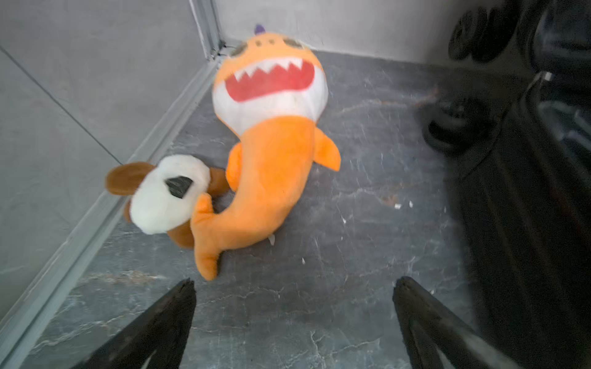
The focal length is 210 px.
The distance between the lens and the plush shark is 16.5 centimeters.
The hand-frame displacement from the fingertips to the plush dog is 10.7 centimeters to the left, 0.1 centimeters up and 8.7 centimeters forward.
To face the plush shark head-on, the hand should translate 1.8 centimeters to the left and 3.7 centimeters up.
